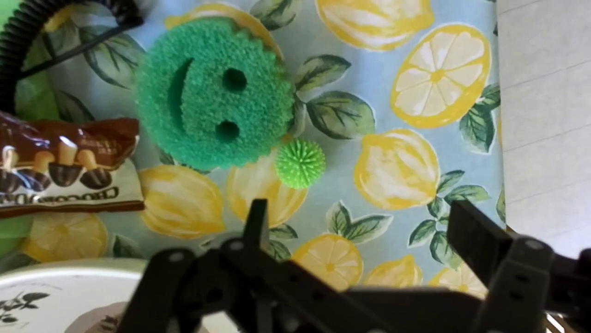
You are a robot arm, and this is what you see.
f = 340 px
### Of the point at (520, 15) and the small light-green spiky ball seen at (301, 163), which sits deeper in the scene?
The point at (520, 15) is the farther one.

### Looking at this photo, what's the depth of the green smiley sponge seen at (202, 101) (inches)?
Approximately 8.4 inches.

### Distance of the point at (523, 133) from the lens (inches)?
About 45.0 inches from the camera.

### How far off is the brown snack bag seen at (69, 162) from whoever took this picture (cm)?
The brown snack bag seen at (69, 162) sits about 23.5 centimetres away.

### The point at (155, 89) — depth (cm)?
The camera is 20.8 centimetres from the point at (155, 89).

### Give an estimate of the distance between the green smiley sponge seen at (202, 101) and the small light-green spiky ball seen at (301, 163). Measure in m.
About 0.080 metres.

